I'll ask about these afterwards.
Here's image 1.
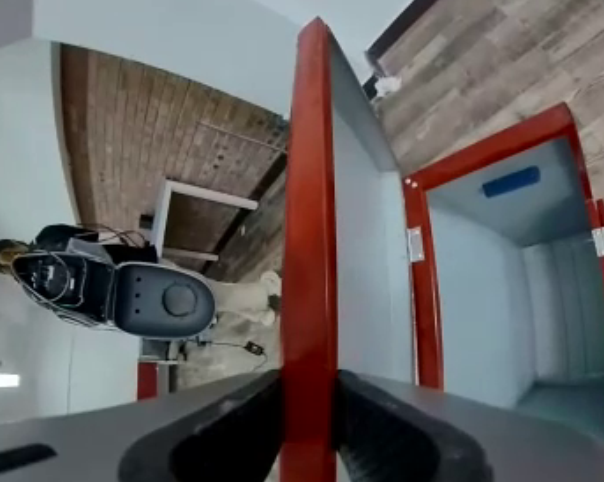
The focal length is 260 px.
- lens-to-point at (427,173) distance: 26.3 centimeters
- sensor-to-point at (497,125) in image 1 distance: 63.8 centimeters
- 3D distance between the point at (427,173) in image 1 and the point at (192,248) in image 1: 271.2 centimeters
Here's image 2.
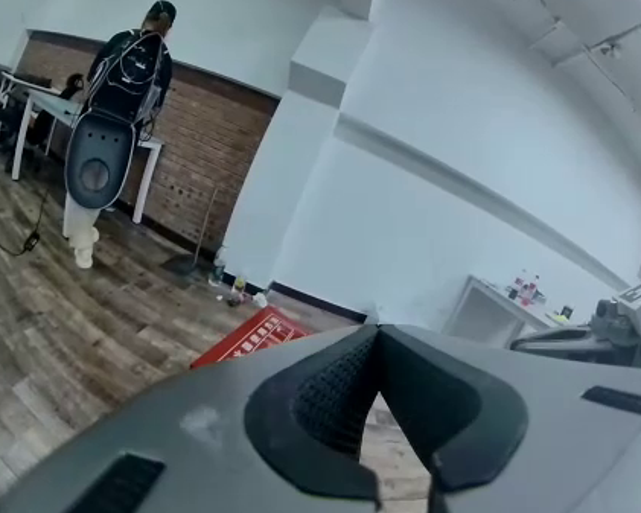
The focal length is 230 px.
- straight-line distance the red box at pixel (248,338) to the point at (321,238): 126.7 centimeters
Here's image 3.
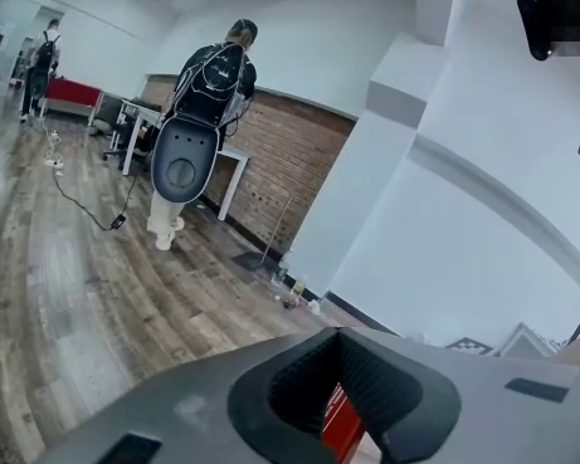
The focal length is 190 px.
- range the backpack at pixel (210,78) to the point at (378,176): 112.8 centimeters
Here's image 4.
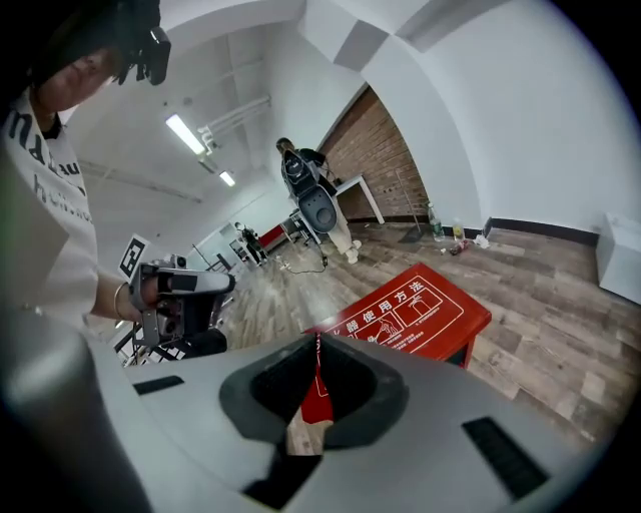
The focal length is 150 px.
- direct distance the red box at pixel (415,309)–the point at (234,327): 239.3 centimeters
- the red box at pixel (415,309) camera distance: 24.8 centimeters
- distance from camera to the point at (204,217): 465.5 centimeters
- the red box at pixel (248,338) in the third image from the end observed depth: 60.4 centimeters
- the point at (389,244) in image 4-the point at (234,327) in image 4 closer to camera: the point at (389,244) in image 4
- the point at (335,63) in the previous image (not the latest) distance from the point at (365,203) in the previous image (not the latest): 126.4 centimeters
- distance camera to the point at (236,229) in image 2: 166.0 centimeters
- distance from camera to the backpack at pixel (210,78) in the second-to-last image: 81.8 centimeters
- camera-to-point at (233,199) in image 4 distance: 479.4 centimeters
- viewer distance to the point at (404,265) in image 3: 123.3 centimeters
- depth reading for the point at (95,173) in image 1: 162.1 centimeters
